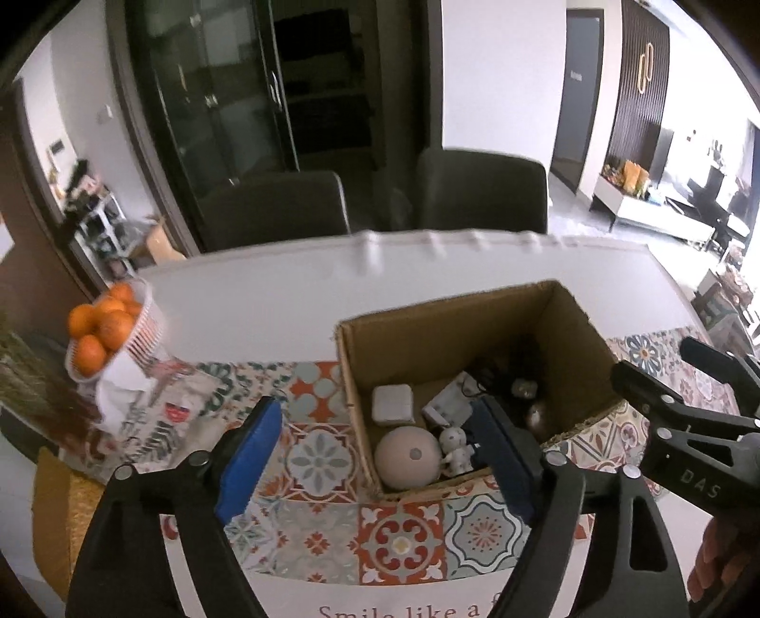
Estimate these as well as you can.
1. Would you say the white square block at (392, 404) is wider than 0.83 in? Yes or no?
yes
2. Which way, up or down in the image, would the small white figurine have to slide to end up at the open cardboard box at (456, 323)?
up
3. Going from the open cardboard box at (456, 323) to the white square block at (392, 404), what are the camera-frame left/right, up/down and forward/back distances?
left 2 in / down 4 in / forward 1 in
